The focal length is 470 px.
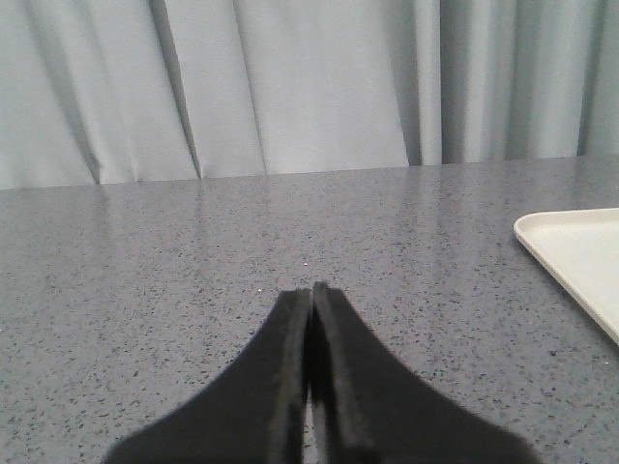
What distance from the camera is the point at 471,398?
0.224 meters

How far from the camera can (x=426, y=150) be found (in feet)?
2.043

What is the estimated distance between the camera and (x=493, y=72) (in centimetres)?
59.1

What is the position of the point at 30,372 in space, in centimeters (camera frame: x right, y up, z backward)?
(-15.7, -9.1, -26.8)

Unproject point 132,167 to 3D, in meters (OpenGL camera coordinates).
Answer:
(-0.237, 0.057, -0.632)

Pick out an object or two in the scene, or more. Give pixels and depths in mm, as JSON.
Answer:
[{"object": "plate", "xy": [580, 255], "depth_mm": 345}]

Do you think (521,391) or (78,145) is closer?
(521,391)

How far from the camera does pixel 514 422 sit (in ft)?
0.685

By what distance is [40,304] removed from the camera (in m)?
0.343

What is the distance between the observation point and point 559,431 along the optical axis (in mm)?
202

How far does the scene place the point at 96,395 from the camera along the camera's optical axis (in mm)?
245

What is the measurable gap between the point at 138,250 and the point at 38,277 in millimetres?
79

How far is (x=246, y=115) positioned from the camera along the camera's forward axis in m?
0.598

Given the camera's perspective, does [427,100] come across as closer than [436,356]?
No

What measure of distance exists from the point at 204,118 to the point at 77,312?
0.329 metres

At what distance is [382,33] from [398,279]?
350mm

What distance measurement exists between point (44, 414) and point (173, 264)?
166mm
